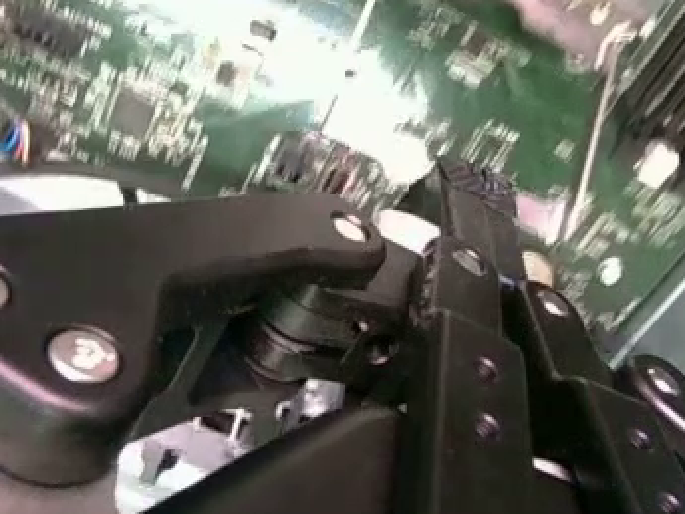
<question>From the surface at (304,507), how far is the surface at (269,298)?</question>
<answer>Roughly 41 mm.</answer>
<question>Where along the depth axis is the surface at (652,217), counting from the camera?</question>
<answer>226 mm.</answer>
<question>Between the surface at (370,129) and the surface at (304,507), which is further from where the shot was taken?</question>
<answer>The farther one is the surface at (370,129).</answer>
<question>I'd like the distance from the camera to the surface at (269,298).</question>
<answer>I'd estimate 107 mm.</answer>
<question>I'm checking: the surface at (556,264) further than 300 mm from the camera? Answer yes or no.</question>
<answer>No</answer>
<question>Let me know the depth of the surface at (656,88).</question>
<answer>202 mm, roughly.</answer>
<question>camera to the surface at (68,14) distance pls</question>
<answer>Somewhere near 212 mm.</answer>
